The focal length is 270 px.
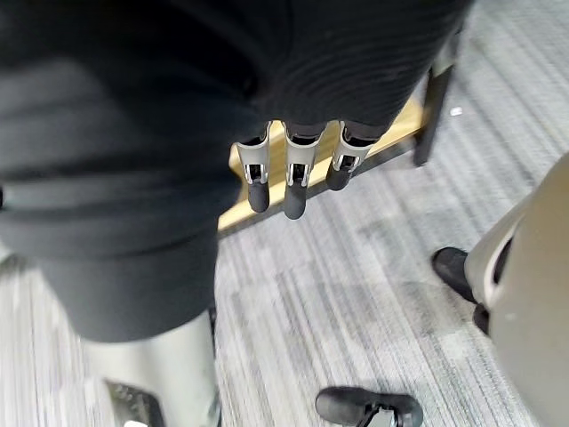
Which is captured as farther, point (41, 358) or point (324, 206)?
point (41, 358)

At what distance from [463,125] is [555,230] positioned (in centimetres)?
46.9

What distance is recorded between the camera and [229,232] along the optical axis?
0.697m

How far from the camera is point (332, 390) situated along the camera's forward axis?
534mm

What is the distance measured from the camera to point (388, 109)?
69 mm

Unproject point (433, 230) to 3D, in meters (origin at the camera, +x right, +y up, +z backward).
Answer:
(0.303, -0.011, -0.519)

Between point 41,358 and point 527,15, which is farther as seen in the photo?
point 41,358

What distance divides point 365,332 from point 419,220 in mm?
246

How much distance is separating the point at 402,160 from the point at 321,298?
1.112 feet

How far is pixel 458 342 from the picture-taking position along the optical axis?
47.3 cm

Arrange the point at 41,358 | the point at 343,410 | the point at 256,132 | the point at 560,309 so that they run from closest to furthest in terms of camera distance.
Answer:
the point at 256,132 < the point at 560,309 < the point at 343,410 < the point at 41,358

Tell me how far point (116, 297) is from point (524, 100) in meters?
0.713

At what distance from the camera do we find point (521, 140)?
19.25 inches

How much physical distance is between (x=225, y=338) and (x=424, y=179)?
1.861 ft

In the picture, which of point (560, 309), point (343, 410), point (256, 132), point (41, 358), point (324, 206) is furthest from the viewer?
point (41, 358)

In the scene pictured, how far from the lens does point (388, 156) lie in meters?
0.577

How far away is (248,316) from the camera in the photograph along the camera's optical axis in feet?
2.074

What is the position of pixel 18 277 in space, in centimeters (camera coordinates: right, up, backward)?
(-100.7, -20.1, -103.3)

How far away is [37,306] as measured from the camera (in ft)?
3.106

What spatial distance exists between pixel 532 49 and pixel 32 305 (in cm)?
158.8

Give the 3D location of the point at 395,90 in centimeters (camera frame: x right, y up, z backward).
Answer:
(2.7, 3.1, -6.1)

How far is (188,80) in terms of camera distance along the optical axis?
0.141 feet

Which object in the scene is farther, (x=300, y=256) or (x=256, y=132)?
(x=300, y=256)
